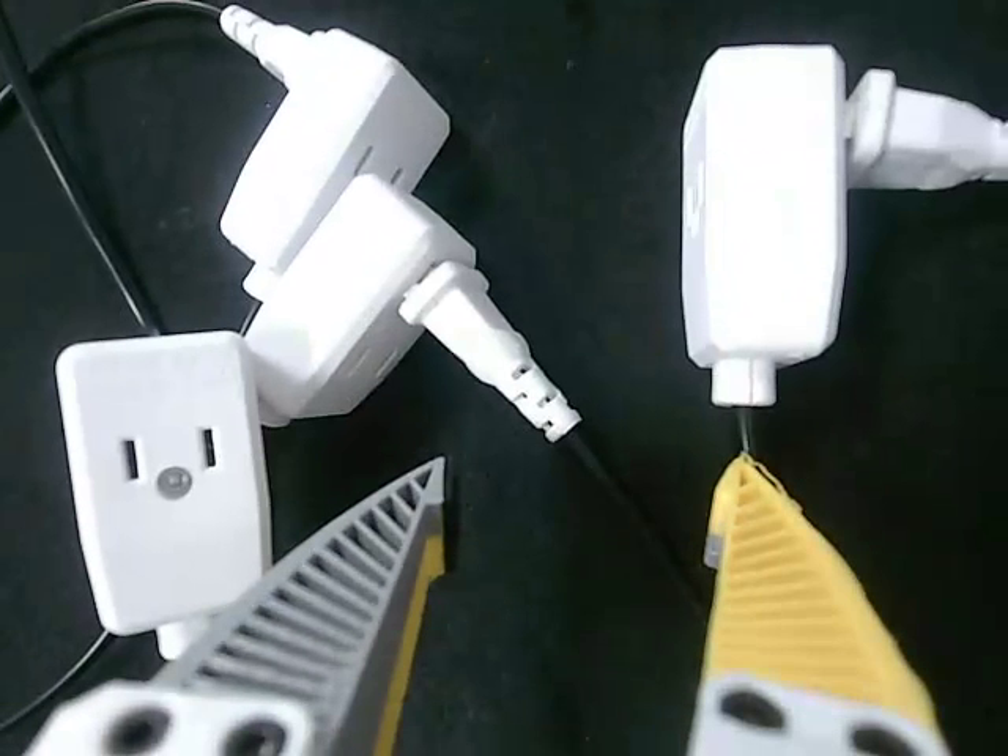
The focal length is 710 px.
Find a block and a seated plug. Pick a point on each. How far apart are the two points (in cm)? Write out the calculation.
Block: pixel (167, 473), depth ≈ 12.0 cm
Seated plug: pixel (930, 134), depth ≈ 10.9 cm
Gap in the image plane ≈ 13.2 cm
Depth gap = 12.0 - 10.9 = 1.1 cm
Distance = sqrt(gap in the image plane^2 + depth gap^2) = sqrt(13.2^2 + 1.1^2) = 13.2 cm
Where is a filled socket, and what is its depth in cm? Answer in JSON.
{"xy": [764, 219], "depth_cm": 10.7}
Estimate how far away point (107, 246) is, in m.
0.191
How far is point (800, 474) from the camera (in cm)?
12.9
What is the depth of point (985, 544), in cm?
11.9
